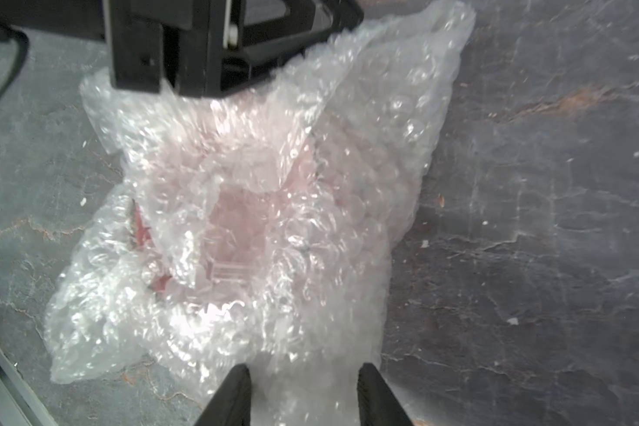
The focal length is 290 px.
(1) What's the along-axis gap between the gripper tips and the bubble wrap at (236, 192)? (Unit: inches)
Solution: 1.3 in.
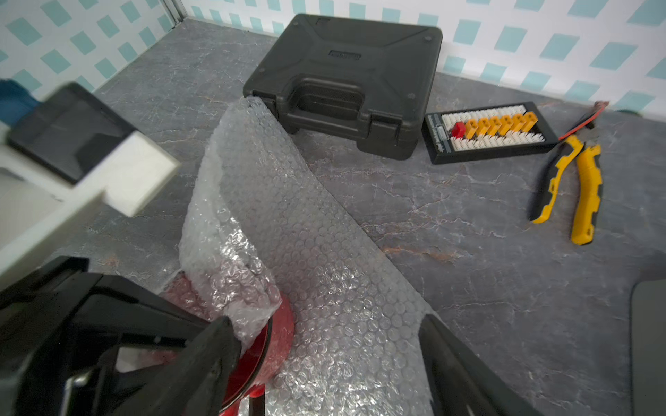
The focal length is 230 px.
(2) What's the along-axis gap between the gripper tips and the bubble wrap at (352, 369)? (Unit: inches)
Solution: 2.5 in.
